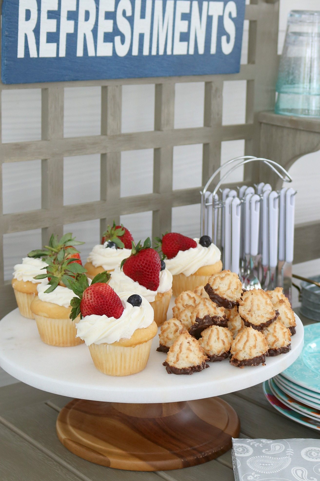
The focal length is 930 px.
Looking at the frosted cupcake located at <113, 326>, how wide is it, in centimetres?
Approximately 6.9 centimetres.

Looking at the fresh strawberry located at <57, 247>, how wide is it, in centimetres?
Approximately 3.6 centimetres.

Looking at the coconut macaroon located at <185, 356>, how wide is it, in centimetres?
Approximately 4.0 centimetres.

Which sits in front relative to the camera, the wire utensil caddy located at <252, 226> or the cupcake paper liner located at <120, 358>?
That would be the cupcake paper liner.

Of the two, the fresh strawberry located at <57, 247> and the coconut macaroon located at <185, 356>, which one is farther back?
The fresh strawberry is the farther one.

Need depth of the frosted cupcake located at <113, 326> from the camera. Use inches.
Roughly 33.5 inches.

